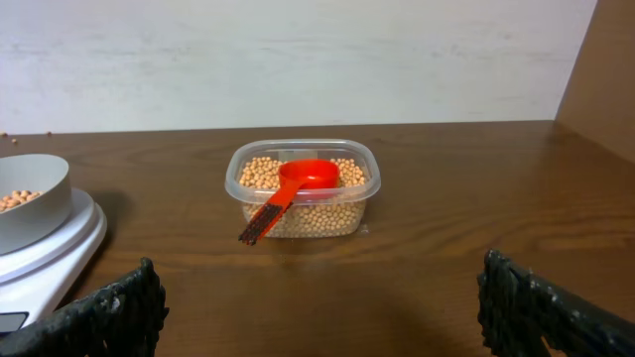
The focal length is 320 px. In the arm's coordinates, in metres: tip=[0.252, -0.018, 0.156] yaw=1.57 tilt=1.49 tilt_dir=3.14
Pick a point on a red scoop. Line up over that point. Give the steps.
Red scoop: pixel (312, 174)
Spot straight below the gripper: below the picture
Offset right in the picture ≈ -0.004 m
Offset up in the picture ≈ 0.227 m
Picture right, in the arm's axes = (cos(yaw), sin(yaw)) = (cos(1.57), sin(1.57)) = (0.001, 1.000)
Picture up, in the arm's axes = (-sin(yaw), cos(yaw)) = (-1.000, 0.001)
Move = offset right × picture right + offset up × picture up = -0.004 × (0.001, 1.000) + 0.227 × (-1.000, 0.001) = (-0.227, -0.004) m
Target = tip + move = (0.252, -0.018) + (-0.227, -0.004) = (0.025, -0.022) m
Distance to move = √((-0.227)² + (-0.004)²) = 0.227 m
Lined up before the move (within 0.02 m)? 0.227 ≥ 0.02, so no
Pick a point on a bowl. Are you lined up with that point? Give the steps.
Bowl: pixel (36, 172)
Spot straight below the gripper: below the picture
Offset right in the picture ≈ -0.295 m
Offset up in the picture ≈ 0.229 m
Picture right, in the arm's axes = (cos(yaw), sin(yaw)) = (cos(1.57), sin(1.57)) = (0.001, 1.000)
Picture up, in the arm's axes = (-sin(yaw), cos(yaw)) = (-1.000, 0.001)
Move = offset right × picture right + offset up × picture up = -0.295 × (0.001, 1.000) + 0.229 × (-1.000, 0.001) = (-0.229, -0.295) m
Target = tip + move = (0.252, -0.018) + (-0.229, -0.295) = (0.023, -0.313) m
Distance to move = √((-0.229)² + (-0.295)²) = 0.373 m
Lined up (within 0.02 m)? 0.373 ≥ 0.02, so no
